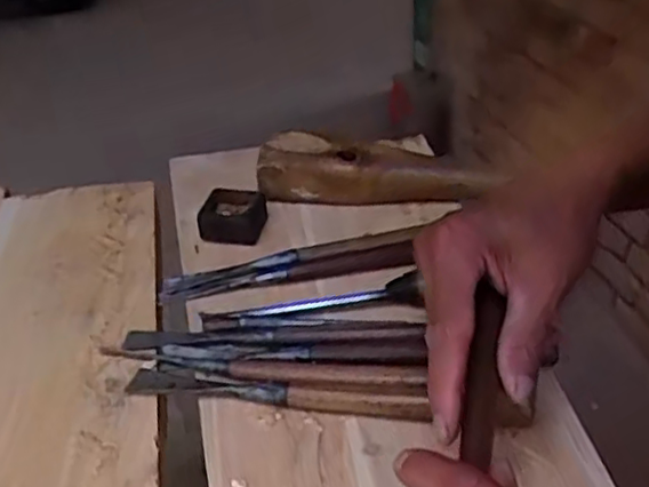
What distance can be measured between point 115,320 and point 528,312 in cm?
30.3

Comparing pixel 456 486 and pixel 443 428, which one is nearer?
pixel 456 486

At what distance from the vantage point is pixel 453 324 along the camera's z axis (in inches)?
14.04

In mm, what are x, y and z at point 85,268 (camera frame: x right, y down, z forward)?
(-194, 20, 612)

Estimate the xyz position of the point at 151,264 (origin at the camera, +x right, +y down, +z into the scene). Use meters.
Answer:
(-0.139, 0.017, 0.602)

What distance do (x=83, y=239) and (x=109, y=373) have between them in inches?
7.05

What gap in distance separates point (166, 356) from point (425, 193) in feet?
0.90

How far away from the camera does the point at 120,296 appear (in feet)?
1.89

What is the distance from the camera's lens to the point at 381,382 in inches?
18.14

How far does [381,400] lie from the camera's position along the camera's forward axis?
0.45 meters

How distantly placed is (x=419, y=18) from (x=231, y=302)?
2298mm

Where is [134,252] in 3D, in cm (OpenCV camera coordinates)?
(-15.7, 0.7, 62.3)

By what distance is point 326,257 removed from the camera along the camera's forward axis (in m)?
0.58

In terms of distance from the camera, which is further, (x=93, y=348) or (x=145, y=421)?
(x=93, y=348)

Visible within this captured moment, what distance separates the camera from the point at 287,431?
0.45m

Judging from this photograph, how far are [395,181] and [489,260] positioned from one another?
28.1cm

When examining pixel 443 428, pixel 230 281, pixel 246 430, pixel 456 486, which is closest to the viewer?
pixel 456 486

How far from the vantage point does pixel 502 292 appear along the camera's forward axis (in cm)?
38.2

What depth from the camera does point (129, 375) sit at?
0.50m

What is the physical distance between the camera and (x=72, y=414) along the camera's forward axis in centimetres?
47.5

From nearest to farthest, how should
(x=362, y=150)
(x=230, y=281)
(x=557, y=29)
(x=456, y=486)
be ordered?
(x=456, y=486), (x=230, y=281), (x=362, y=150), (x=557, y=29)

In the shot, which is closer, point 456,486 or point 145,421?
point 456,486

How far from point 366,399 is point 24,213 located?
0.38 metres
